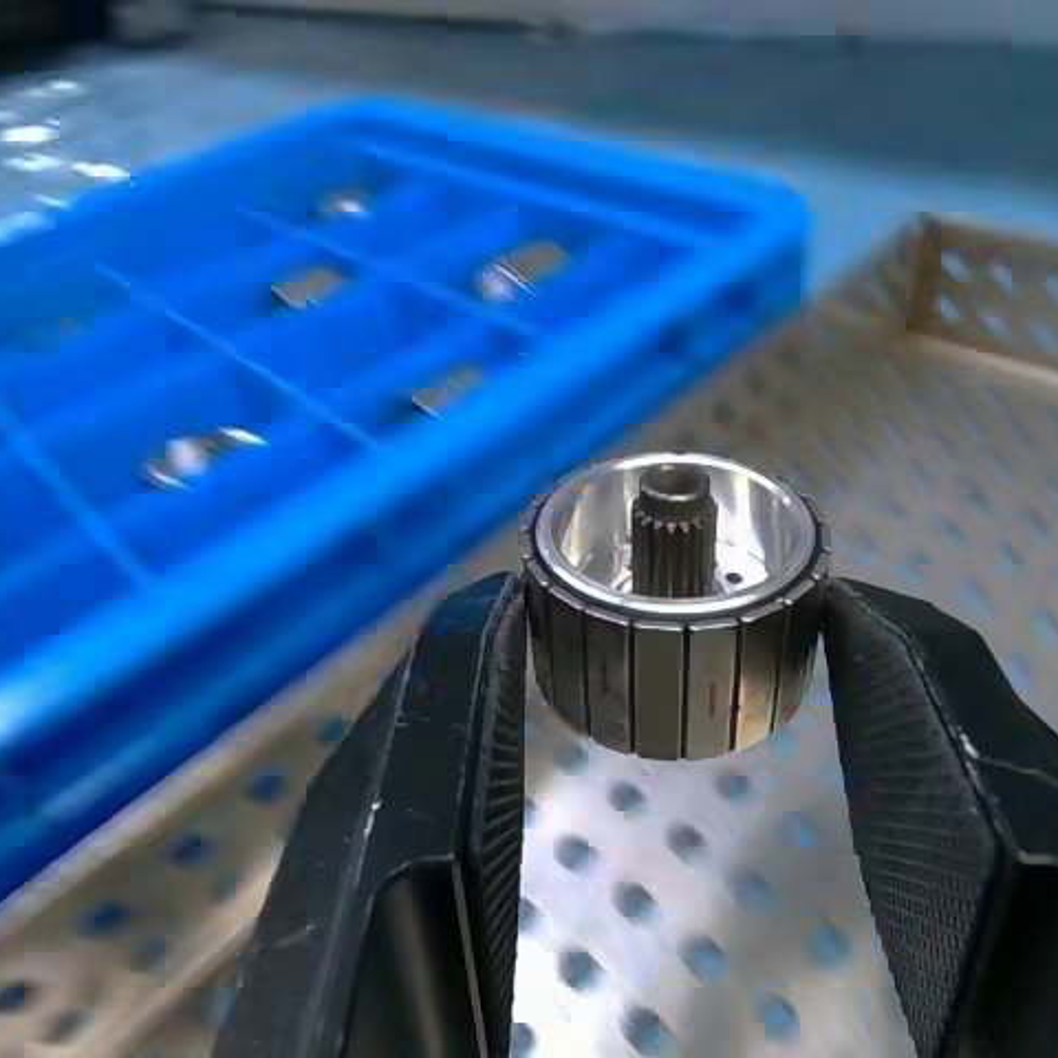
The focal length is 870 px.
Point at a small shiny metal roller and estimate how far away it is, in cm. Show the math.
Position in the image: (184, 457)
Endpoints: (148, 481), (241, 428)
Size in the image = sqrt((241 - 148)^2 + (481 - 428)^2) = 107 px
Real size: about 2.7 cm
Depth = focal length * real size / size in the image = 870 * 2.7 / 107 = 22.0 cm
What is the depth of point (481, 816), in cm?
6.1
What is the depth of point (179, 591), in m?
0.14
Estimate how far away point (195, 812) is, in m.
0.14
